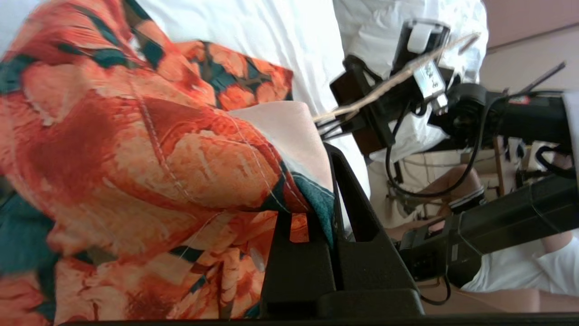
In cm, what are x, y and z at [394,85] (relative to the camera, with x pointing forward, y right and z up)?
(24.7, 8.8, 6.9)

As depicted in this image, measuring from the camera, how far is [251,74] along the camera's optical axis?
1.445 feet

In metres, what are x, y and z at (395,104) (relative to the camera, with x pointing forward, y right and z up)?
(0.254, 0.091, 0.054)

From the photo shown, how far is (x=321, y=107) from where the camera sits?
1.932ft

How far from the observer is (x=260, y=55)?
49.8 cm

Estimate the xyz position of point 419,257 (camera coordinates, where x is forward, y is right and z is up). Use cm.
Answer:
(49.8, 22.0, -15.4)

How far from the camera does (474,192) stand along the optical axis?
156.8 cm

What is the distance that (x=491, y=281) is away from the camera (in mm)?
1293

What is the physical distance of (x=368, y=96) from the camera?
0.810 feet

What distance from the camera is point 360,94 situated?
24.8cm

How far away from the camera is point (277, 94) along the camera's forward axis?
47.1cm

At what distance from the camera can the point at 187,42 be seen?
1.258 feet
